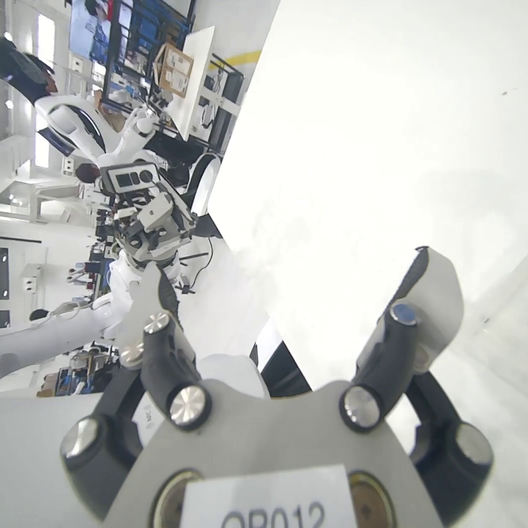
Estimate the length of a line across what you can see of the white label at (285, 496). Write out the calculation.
Actual size ≈ 3.3 cm
Opposite edges: (184, 496), (350, 496)
Size in the image = 350 - 184 = 166 px
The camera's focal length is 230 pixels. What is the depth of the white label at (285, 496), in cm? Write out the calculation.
Distance from the camera = focal length * actual size / size in the image = 230 * 3.3 / 166 = 4.6 cm
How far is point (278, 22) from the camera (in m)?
0.499
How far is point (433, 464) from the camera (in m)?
0.061
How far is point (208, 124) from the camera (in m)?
2.687
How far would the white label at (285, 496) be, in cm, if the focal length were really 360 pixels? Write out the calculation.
Distance from the camera = focal length * actual size / size in the image = 360 * 3.3 / 166 = 7.2 cm
